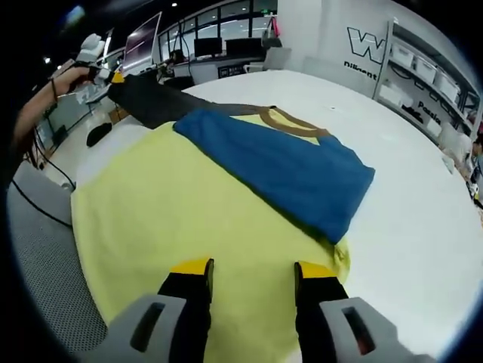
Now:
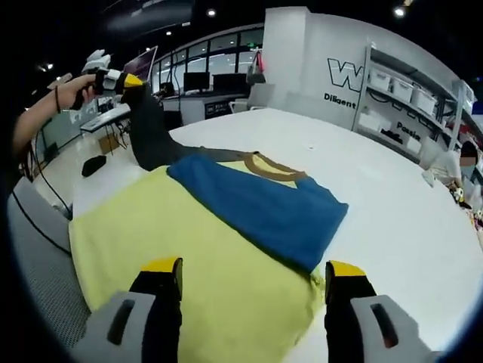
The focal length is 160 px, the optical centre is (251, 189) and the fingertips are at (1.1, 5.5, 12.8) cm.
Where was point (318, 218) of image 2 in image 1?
[344, 181]
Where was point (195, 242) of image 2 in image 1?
[206, 204]
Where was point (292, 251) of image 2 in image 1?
[314, 217]
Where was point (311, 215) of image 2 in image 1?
[335, 177]
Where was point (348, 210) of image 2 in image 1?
[374, 176]
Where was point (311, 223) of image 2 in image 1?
[336, 186]
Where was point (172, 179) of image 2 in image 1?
[179, 134]
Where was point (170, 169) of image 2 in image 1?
[176, 125]
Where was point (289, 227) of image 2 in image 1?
[311, 187]
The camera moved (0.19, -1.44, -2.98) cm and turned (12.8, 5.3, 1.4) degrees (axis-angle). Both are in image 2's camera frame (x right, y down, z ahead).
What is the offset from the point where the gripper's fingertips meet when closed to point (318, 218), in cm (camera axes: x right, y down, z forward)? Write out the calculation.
Same point in image 1: (344, 181)
Lens distortion: too large to triangulate
Depth ~ 21.0 cm
Right of the camera ~ 9.6 cm
Down from the camera ~ 4.2 cm
Offset = (right, down, depth) - fingertips = (9.6, 4.2, 21.0) - (1.1, 5.5, 12.8) = (8.5, -1.3, 8.2) cm
Is that point where the fingertips would close? no
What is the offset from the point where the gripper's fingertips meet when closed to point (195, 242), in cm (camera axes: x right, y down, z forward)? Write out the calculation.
Same point in image 1: (206, 204)
Lens distortion: too large to triangulate
Depth ~ 17.6 cm
Right of the camera ~ -6.7 cm
Down from the camera ~ 6.3 cm
Offset = (right, down, depth) - fingertips = (-6.7, 6.3, 17.6) - (1.1, 5.5, 12.8) = (-7.8, 0.8, 4.8) cm
Is that point where the fingertips would close? no
